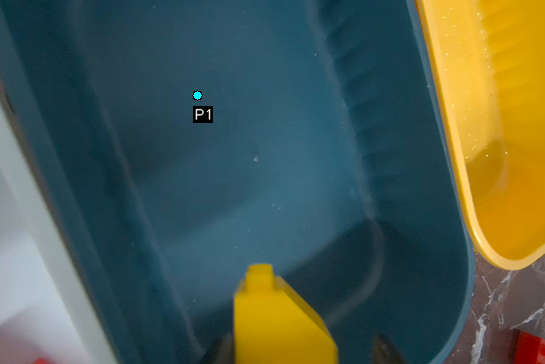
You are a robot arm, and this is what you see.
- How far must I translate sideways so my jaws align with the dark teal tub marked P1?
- Left: 5.4 cm
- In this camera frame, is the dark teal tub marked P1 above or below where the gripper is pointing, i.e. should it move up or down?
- Up
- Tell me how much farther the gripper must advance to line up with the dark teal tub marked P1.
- About 10.6 cm
